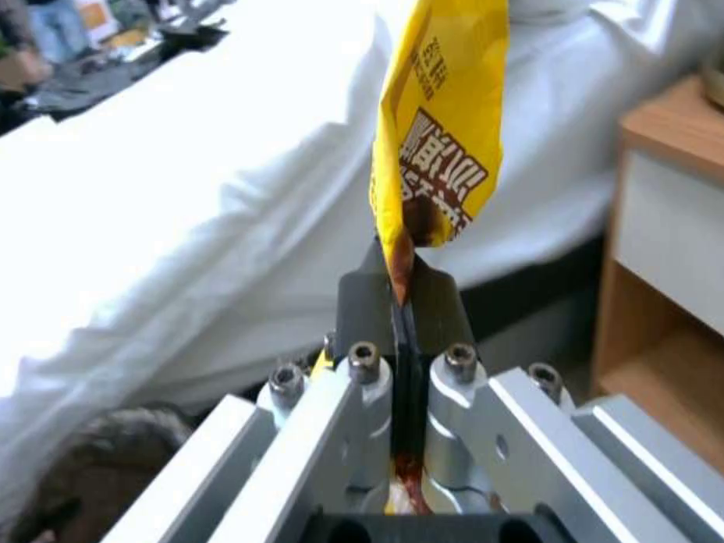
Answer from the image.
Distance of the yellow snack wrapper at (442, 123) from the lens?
12.4 centimetres.
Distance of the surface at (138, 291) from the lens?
30.7 centimetres.
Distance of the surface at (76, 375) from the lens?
29.6 centimetres.
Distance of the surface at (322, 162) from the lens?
34.5 centimetres.
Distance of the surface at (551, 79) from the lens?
41.9 centimetres.
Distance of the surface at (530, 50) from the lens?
42.1 centimetres.
